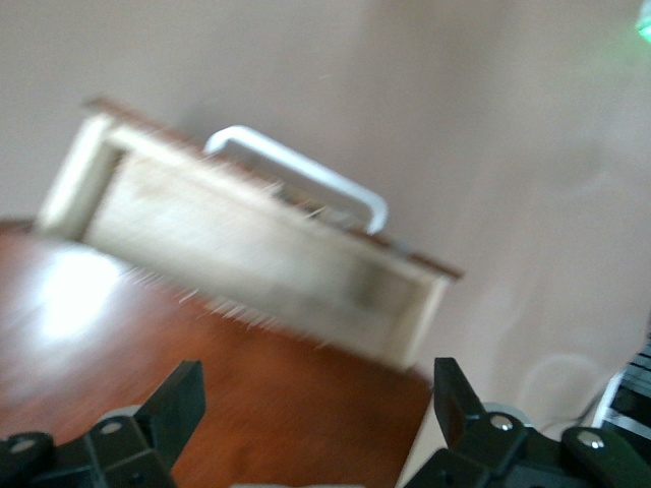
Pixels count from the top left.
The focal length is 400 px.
camera to the surface at (x=290, y=138) longer than camera to the surface at (x=204, y=174)?
a) No
b) Yes
b
So how far is the surface at (x=290, y=138) from the surface at (x=273, y=402)?
a) 0.322 m
b) 0.560 m
a
Let me know the depth of the surface at (x=573, y=303).
a) 0.636 m
b) 0.291 m
a
Is the surface at (x=295, y=265) more remote from the camera than the surface at (x=273, y=402)?
a) No
b) Yes
b
How far from the surface at (x=204, y=174) is the surface at (x=629, y=59)?
a) 1.145 m
b) 0.694 m
c) 1.887 m
b
How far is the surface at (x=500, y=294) located from the surface at (x=573, y=303)?
a) 0.143 m
b) 0.225 m
c) 0.058 m
d) 0.091 m
a
Tell me how far into the scene the surface at (x=500, y=294) sits, measured from the camera.
a) 0.597 m
b) 0.257 m
c) 0.168 m
d) 0.391 m
a
